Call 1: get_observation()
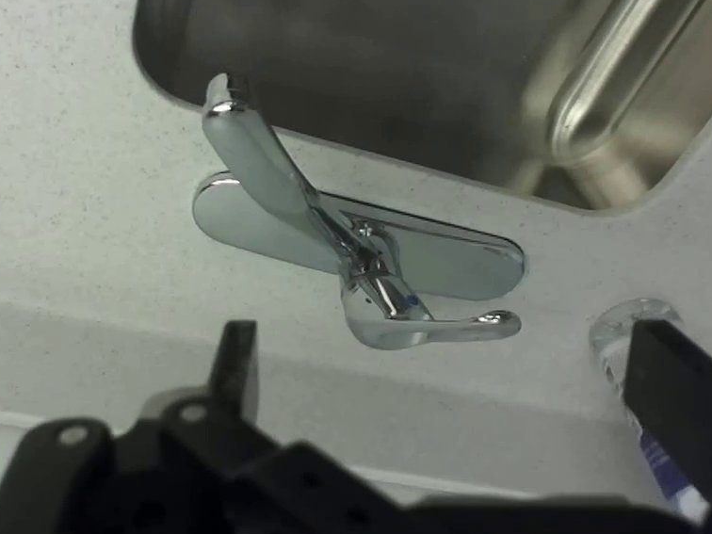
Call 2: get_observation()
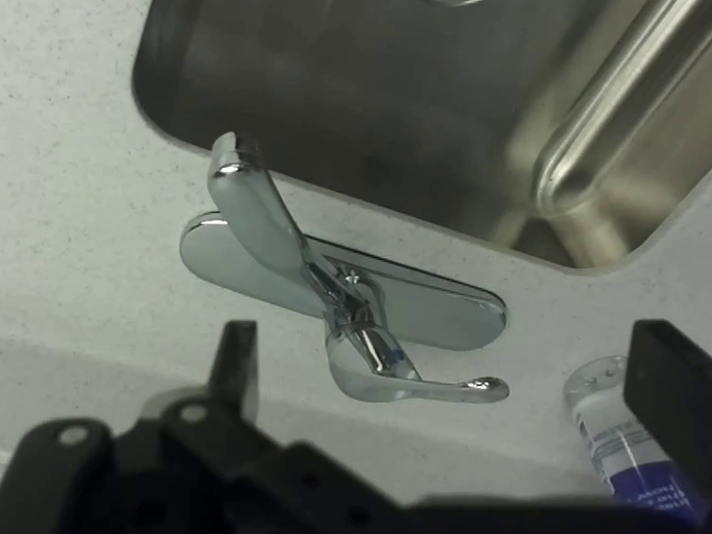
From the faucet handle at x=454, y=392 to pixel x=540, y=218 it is 27 centimetres.
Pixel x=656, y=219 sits 53 centimetres from the camera.
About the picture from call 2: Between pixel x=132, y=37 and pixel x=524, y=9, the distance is 32 centimetres.
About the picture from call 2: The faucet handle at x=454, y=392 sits 39 centimetres from the camera.
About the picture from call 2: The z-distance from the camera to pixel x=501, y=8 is 55 centimetres.
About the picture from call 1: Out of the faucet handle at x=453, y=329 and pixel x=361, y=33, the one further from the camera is pixel x=361, y=33.
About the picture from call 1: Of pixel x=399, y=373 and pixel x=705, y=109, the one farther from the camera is pixel x=399, y=373.
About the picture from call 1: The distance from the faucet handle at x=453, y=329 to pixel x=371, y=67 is 29 centimetres.
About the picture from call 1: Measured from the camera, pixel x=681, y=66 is 54 centimetres away.
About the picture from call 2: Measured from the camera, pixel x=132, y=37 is 38 centimetres away.
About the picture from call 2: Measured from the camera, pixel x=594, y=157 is 60 centimetres away.
